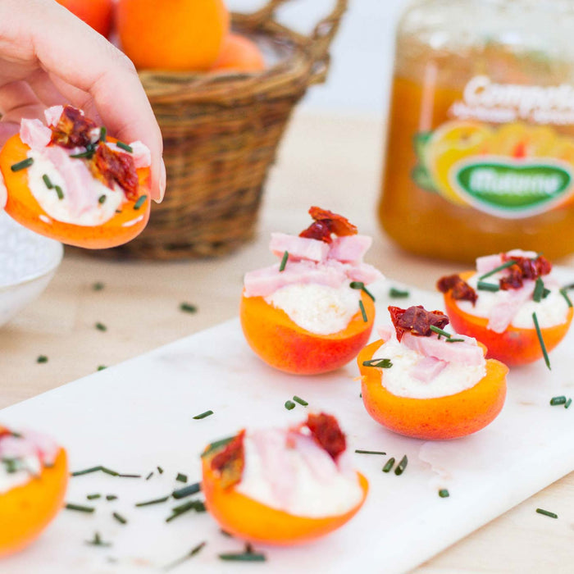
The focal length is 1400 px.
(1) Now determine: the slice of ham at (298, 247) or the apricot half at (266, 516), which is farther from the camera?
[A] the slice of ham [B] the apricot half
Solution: [A] the slice of ham
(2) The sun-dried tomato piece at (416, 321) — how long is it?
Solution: 0.020 m
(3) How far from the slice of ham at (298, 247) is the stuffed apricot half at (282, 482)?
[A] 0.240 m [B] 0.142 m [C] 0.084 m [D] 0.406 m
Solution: [B] 0.142 m
